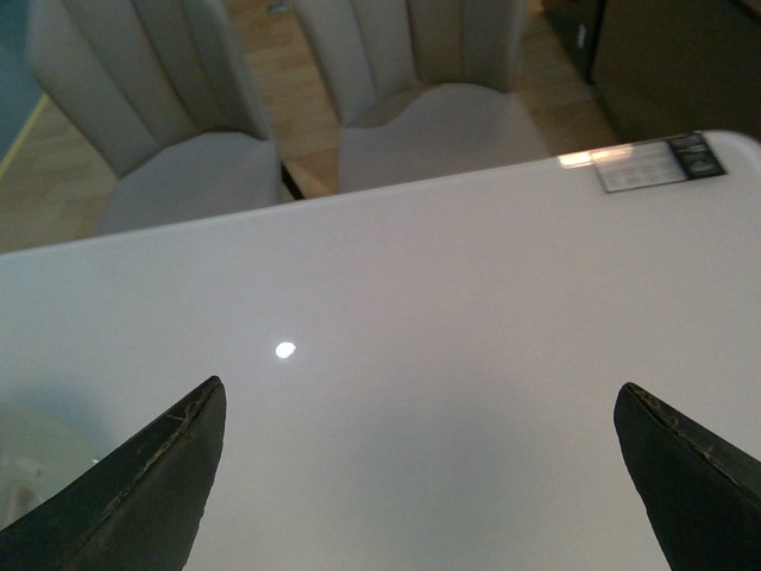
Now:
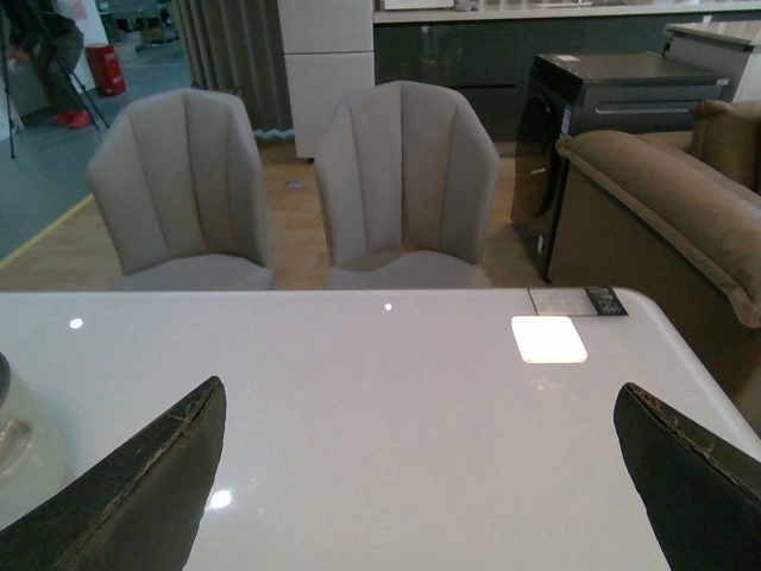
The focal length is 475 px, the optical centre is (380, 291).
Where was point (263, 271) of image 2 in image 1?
[265, 146]
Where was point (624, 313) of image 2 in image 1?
[722, 171]
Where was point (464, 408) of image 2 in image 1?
[527, 342]
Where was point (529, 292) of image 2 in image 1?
[593, 157]
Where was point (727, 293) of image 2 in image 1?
out of view
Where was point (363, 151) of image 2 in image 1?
out of view
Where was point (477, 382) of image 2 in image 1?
[539, 303]
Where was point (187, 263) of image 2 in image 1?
[180, 150]
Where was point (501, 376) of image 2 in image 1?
[568, 290]
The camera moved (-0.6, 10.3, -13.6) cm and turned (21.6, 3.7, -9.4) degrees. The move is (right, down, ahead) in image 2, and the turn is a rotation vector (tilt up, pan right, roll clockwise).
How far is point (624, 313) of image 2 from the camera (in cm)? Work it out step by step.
Match in image 1: (722, 171)
Lens distortion: small
Without the rotation = (722, 171) rotated by (-21.6, -3.7, 9.4) degrees = (677, 406)
Shift in y = 406 - 313 = 93 px
Pixels from centre = 406 - 291 = 115 px
Depth = (focal length * move down - pixels from centre * move ahead) / shift = (475 * 10.3 - 115 * (-13.6)) / 93 = (4892.5 - (-1564)) / 93 = 6456.5 / 93 = 69.4 cm
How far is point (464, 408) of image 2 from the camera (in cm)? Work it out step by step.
Match in image 1: (527, 342)
Lens distortion: small
Without the rotation = (527, 342) rotated by (-21.6, -3.7, 9.4) degrees = (484, 562)
Shift in y = 562 - 408 = 154 px
Pixels from centre = 562 - 291 = 271 px
Depth = (focal length * move down - pixels from centre * move ahead) / shift = (475 * 10.3 - 271 * (-13.6)) / 154 = (4892.5 - (-3685.6)) / 154 = 8578.1 / 154 = 55.7 cm
